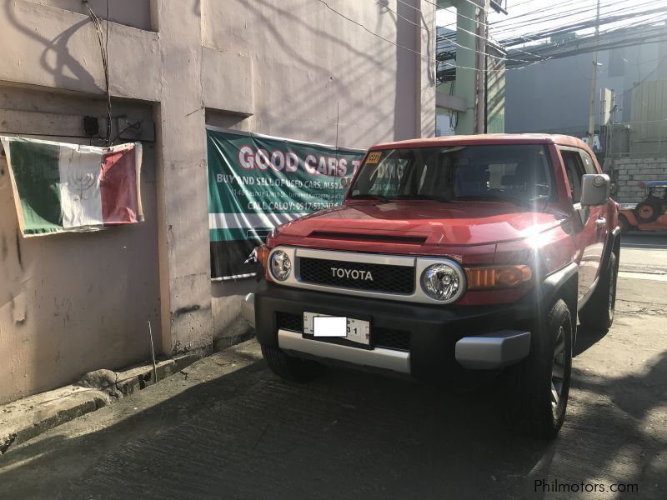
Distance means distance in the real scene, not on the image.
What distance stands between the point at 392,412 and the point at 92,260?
104 inches

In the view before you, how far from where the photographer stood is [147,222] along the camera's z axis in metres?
4.45

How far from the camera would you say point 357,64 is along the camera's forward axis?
22.9 ft

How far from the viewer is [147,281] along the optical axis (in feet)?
14.8

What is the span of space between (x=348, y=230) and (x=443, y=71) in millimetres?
17775

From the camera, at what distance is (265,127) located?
5.54m

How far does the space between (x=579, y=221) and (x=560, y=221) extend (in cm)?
50

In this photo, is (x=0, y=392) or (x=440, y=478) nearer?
(x=440, y=478)

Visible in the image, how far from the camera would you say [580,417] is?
350 cm

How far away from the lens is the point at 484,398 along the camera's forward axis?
3.79 metres

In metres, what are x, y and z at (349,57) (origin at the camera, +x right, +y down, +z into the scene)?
(0.22, -2.60, 6.84)

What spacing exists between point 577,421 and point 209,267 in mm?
3385

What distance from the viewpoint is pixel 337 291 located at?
119 inches

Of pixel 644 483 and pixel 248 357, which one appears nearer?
pixel 644 483

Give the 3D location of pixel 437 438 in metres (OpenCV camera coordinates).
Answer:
(0.66, 1.20, 3.21)

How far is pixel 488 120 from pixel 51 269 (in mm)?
11359

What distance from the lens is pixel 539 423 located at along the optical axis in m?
2.96

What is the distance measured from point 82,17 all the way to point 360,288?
9.70 ft

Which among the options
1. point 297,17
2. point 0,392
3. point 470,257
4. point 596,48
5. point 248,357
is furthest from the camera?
point 596,48

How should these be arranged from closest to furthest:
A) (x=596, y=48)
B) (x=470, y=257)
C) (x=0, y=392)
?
(x=470, y=257)
(x=0, y=392)
(x=596, y=48)

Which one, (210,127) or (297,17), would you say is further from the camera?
(297,17)

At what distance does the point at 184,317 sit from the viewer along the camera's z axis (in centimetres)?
467

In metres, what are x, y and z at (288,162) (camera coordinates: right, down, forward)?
(-0.51, -1.02, 5.83)
